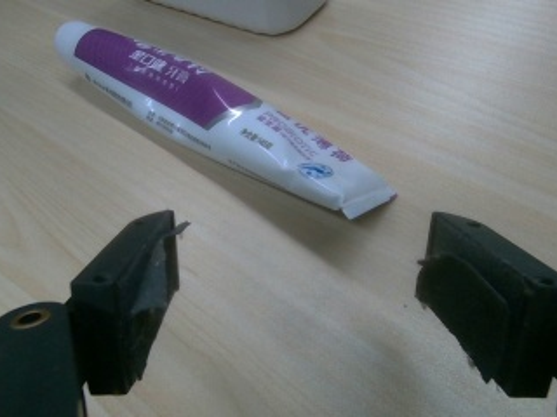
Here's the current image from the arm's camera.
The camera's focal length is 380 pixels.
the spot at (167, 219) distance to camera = 9.2 cm
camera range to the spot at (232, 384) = 12.3 cm
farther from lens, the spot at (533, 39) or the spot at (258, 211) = The spot at (533, 39)
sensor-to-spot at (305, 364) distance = 12.6 cm
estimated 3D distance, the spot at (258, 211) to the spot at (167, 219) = 7.2 cm
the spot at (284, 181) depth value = 14.1 cm
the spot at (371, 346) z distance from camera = 12.7 cm
